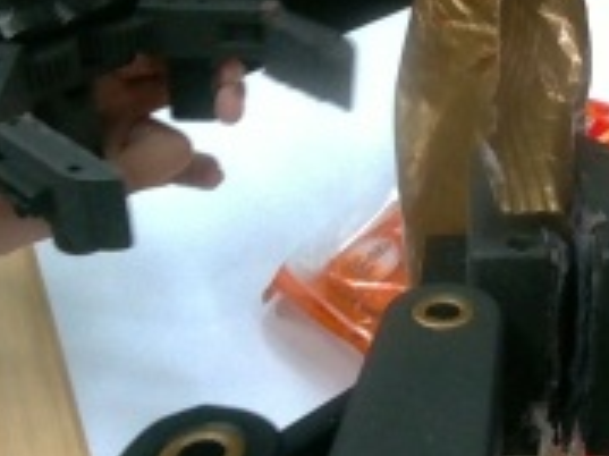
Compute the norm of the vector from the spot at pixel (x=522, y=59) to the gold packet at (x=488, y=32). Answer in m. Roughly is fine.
0.01 metres.
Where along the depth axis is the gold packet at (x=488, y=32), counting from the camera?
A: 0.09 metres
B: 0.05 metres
A
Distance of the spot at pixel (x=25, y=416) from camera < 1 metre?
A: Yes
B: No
A
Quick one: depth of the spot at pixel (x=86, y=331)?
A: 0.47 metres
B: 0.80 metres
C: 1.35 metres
A
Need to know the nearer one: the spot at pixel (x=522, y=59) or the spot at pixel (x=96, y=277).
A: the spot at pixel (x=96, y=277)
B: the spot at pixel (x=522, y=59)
B
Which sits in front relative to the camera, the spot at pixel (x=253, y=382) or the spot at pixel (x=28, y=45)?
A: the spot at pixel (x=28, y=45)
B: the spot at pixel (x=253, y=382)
A
